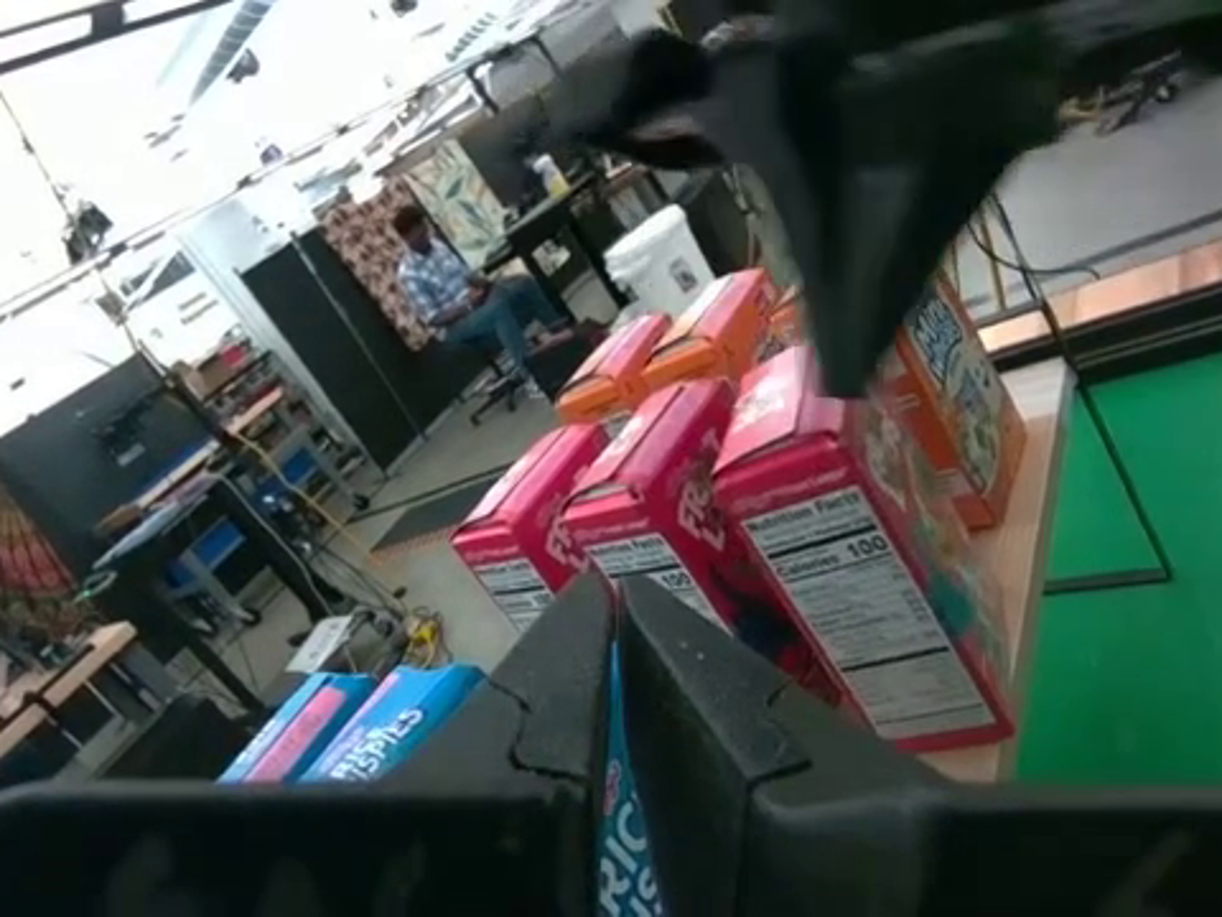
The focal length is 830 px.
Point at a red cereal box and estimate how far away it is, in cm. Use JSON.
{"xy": [838, 510], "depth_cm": 22.8}
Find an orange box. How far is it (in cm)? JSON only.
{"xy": [955, 408], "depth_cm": 32.9}
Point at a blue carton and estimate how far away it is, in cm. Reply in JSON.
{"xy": [418, 696], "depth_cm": 23.2}
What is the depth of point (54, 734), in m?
2.44
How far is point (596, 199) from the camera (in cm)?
450.3
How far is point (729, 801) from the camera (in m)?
0.06
